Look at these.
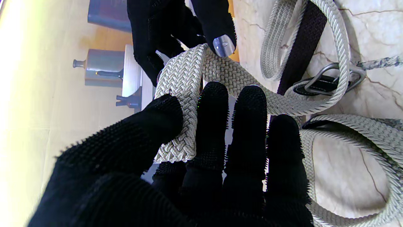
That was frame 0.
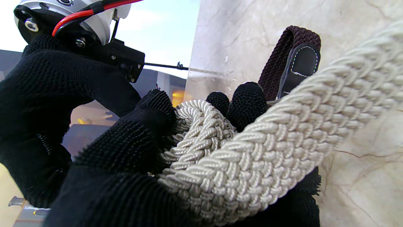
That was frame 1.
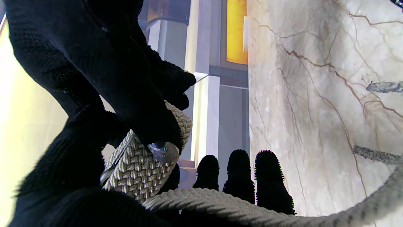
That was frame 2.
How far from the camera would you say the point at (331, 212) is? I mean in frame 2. 180 mm
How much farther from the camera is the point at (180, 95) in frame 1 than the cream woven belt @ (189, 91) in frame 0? 819 mm
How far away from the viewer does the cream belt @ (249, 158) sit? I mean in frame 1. 69 mm
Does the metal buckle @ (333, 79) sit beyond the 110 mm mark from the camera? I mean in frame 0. yes
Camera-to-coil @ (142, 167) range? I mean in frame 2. 95 mm
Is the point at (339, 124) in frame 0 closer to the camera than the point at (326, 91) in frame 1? no
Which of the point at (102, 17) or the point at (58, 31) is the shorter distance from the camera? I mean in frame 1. the point at (58, 31)
